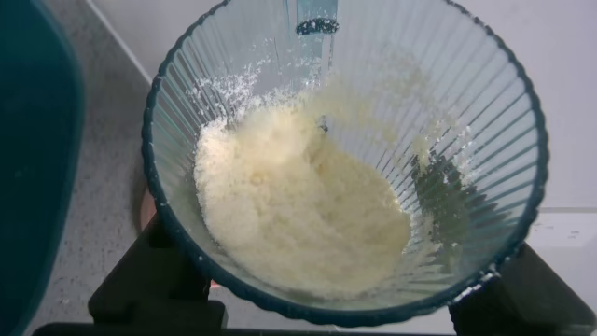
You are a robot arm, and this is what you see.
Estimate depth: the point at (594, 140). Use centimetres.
Estimated at 29.4 centimetres.

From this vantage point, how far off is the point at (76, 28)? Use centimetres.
Close to 25.1 centimetres.

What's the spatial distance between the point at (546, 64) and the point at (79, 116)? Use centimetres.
Approximately 34.1 centimetres.

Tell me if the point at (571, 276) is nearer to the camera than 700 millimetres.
yep

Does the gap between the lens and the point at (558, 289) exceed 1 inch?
yep

